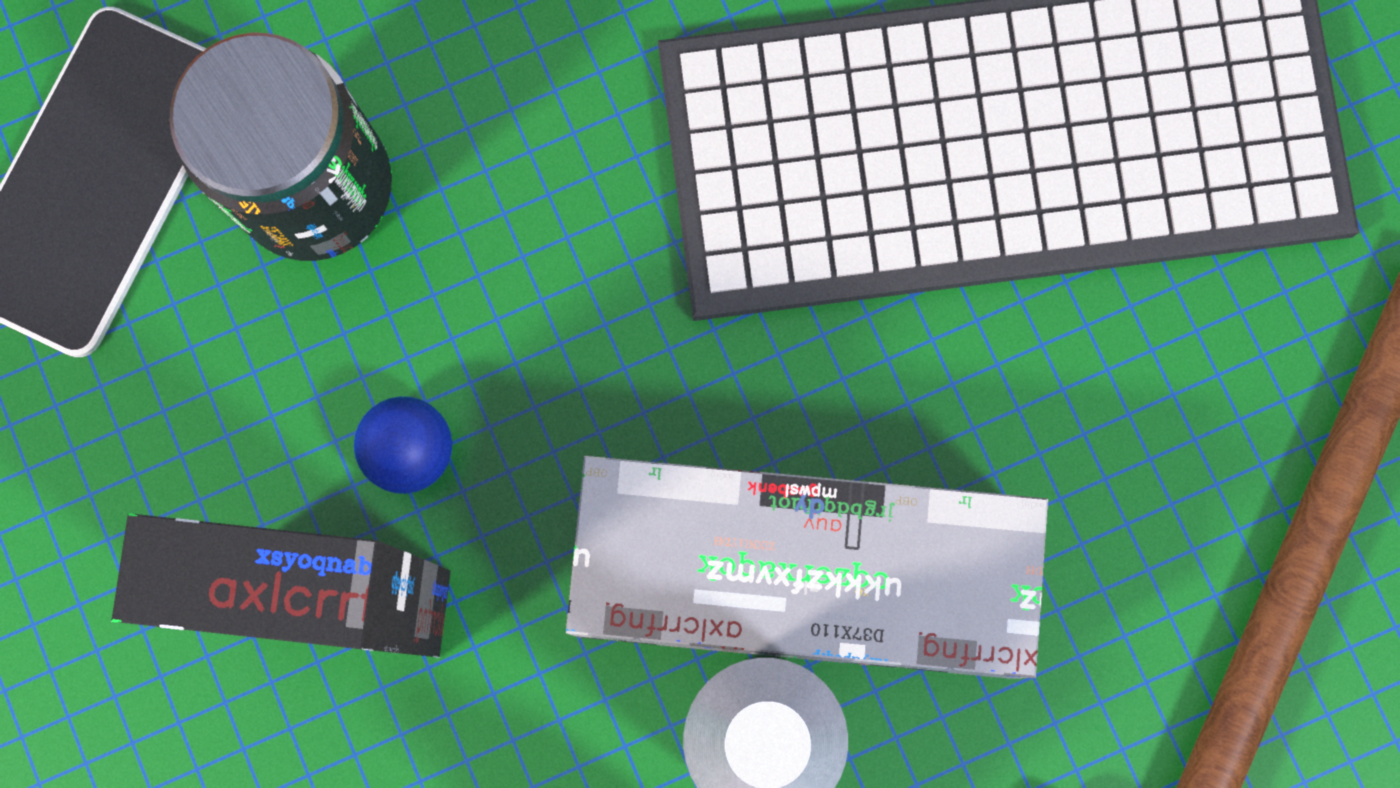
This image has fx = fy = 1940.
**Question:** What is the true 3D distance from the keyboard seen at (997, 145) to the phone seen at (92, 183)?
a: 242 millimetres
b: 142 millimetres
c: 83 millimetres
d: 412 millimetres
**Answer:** d

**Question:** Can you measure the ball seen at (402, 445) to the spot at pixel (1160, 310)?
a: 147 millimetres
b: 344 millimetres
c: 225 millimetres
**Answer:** b

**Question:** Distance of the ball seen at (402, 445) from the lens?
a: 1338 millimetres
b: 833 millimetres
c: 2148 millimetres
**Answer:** b

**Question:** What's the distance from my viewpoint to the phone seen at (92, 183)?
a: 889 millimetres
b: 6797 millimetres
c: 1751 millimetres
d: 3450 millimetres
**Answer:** a

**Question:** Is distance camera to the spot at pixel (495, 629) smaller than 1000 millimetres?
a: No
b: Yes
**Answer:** b

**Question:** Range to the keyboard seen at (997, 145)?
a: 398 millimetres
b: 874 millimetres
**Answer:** b

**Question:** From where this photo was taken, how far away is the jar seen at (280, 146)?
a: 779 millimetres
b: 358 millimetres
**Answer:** a

